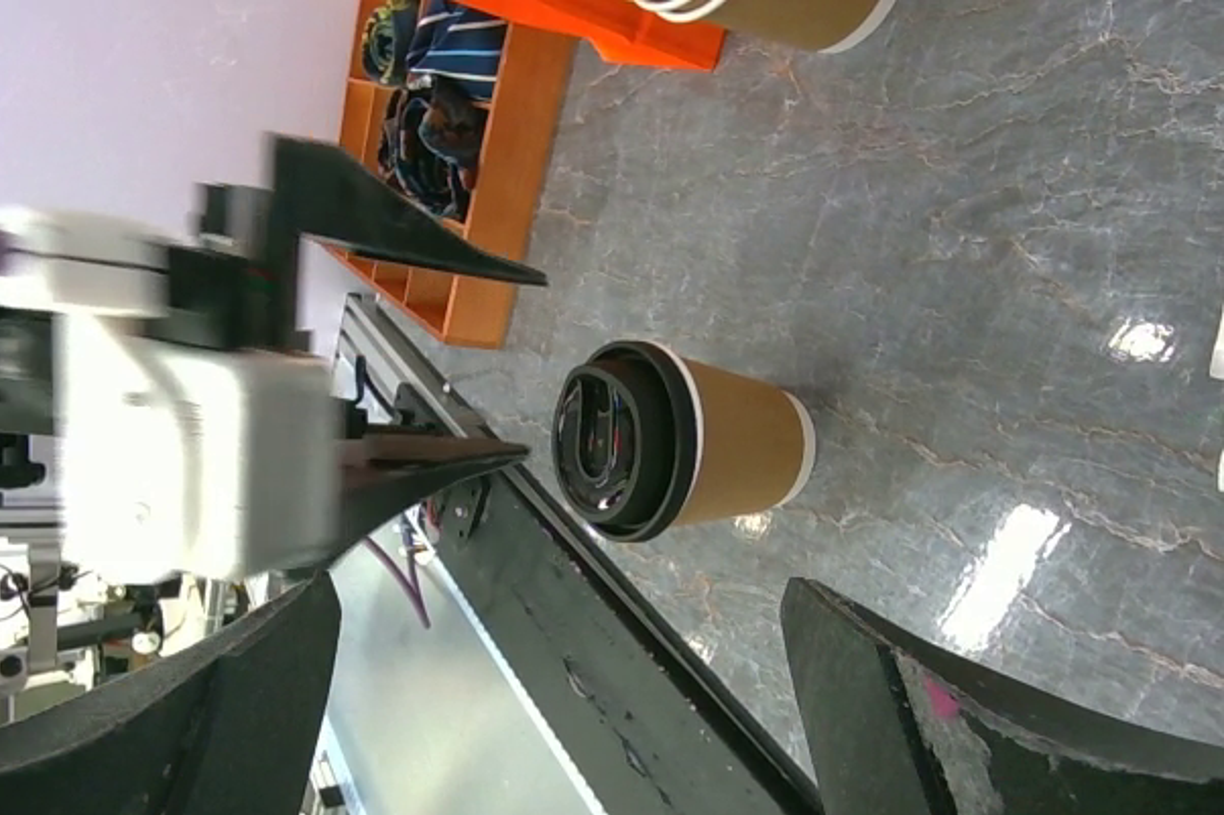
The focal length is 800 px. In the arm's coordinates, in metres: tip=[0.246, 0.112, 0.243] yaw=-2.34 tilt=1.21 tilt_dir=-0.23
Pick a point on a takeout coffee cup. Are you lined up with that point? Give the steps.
Takeout coffee cup: at (665, 442)
Going straight down, the gripper lands at: (1087, 568)
Error right in the picture ≈ -0.115 m
Error up in the picture ≈ 0.051 m
Picture right, in the arm's axes = (cos(yaw), sin(yaw)) = (cos(-2.34), sin(-2.34)) = (-0.696, -0.718)
Picture up, in the arm's axes = (-sin(yaw), cos(yaw)) = (0.718, -0.696)
Move = error right × picture right + error up × picture up = -0.115 × (-0.696, -0.718) + 0.051 × (0.718, -0.696) = (0.117, 0.047) m
Target = tip + move = (0.246, 0.112) + (0.117, 0.047) = (0.363, 0.159) m
Distance to move = √(0.117² + 0.047²) = 0.126 m
Lined up (within 0.02 m)? 0.126 ≥ 0.02, so no
